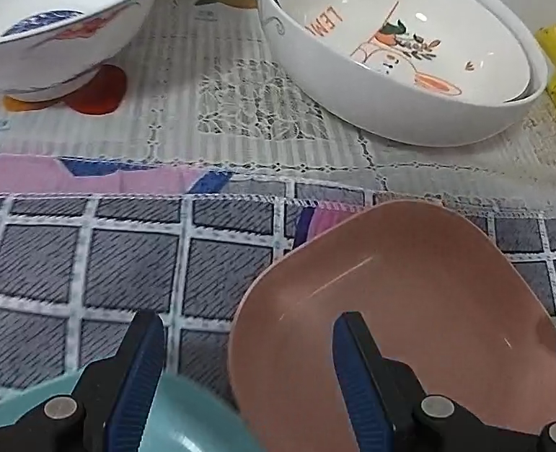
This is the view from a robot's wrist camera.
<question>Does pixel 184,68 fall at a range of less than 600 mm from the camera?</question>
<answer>Yes.</answer>
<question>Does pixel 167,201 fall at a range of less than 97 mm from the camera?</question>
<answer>No.</answer>
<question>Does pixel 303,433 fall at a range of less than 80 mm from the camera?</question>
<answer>No.</answer>
